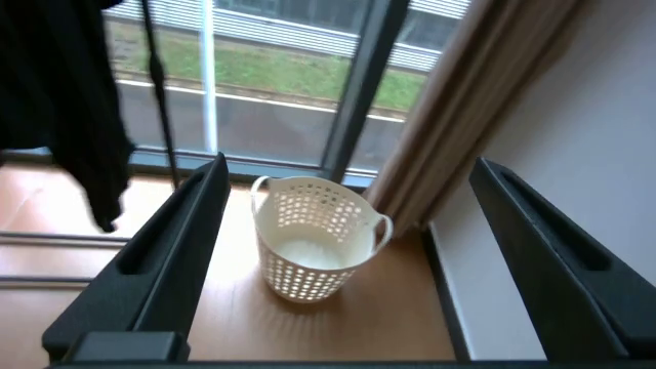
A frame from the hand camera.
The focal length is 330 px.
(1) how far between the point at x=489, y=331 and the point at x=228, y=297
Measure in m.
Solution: 0.906 meters.
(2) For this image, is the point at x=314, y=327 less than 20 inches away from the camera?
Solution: No.
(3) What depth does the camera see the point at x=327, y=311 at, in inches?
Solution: 48.3 inches.
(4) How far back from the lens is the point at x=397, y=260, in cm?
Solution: 143.9 centimeters.
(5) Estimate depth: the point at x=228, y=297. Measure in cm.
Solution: 117.9 centimeters.
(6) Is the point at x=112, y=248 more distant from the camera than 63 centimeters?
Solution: Yes.
